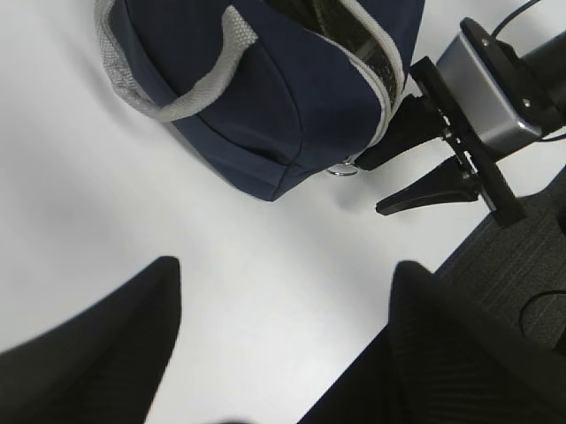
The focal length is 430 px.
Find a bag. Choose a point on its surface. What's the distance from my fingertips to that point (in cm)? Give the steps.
Where the fingertips would meet: pixel (291, 311), depth ≈ 12.0 cm
Bag: pixel (279, 88), depth ≈ 20.9 cm
Forward = object depth - fingertip depth = 20.9 - 12.0 = 8.9 cm
Right of the fingertips ≈ -0.4 cm
Down from the fingertips ≈ -8.4 cm
Distance = √(forward² + right² + down²) = √(8.9² + (-0.4)² + (-8.4)²) = 12.2 cm
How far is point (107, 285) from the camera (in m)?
0.346
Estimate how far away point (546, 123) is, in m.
0.236
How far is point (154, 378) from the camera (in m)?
0.100
